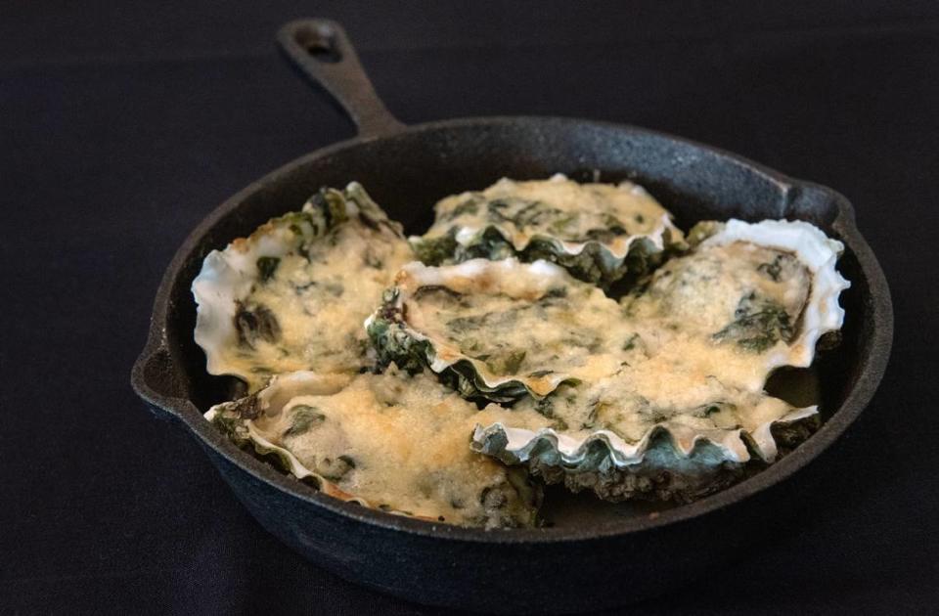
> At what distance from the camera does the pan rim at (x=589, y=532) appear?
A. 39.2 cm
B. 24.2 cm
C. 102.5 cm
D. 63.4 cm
A.
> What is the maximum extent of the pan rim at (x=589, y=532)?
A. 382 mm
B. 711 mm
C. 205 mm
C.
